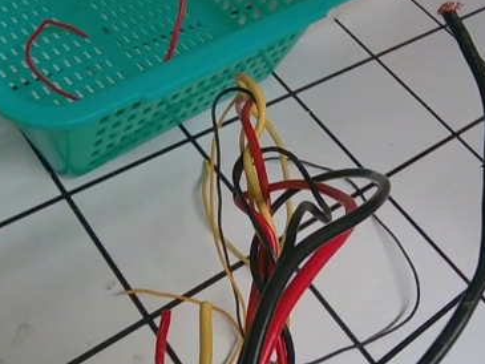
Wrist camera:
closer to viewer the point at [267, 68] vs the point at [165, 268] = point at [165, 268]
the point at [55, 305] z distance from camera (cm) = 29.4
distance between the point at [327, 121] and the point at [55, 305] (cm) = 24.9
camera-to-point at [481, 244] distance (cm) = 37.7
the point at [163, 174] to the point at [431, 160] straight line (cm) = 21.3
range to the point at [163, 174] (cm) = 36.3
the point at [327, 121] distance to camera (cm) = 42.5
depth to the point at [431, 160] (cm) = 42.5
